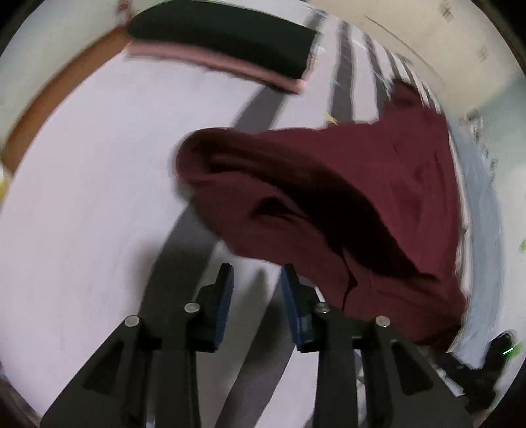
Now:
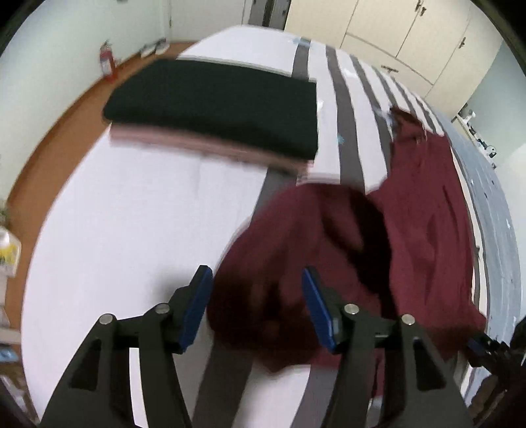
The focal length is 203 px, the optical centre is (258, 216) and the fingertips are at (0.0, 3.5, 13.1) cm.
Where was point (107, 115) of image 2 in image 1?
[130, 32]
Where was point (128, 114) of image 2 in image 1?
[152, 28]
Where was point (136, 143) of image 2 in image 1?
[150, 57]
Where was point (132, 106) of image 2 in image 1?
[157, 23]
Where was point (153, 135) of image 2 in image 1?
[166, 49]
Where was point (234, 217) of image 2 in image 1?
[225, 114]
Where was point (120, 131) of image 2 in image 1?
[139, 46]
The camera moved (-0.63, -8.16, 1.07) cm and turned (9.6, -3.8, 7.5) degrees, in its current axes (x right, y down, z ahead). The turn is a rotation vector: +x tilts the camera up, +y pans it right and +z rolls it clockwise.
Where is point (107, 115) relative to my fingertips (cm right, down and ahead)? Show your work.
In image 1: (130, 32)
Lens distortion: too large to triangulate
Estimated depth ≈ 18.8 cm
Right of the camera ≈ -20.1 cm
Down from the camera ≈ -13.4 cm
Offset = (right, down, depth) - fingertips = (-20.1, -13.4, 18.8) - (0.0, 3.5, 13.1) = (-20.1, -16.9, 5.7) cm
Between the fingers? no
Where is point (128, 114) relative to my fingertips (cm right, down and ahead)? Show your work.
In image 1: (152, 28)
Lens distortion: too large to triangulate
Estimated depth ≈ 19.8 cm
Right of the camera ≈ -16.8 cm
Down from the camera ≈ -13.2 cm
Offset = (right, down, depth) - fingertips = (-16.8, -13.2, 19.8) - (0.0, 3.5, 13.1) = (-16.8, -16.7, 6.7) cm
Between the fingers? no
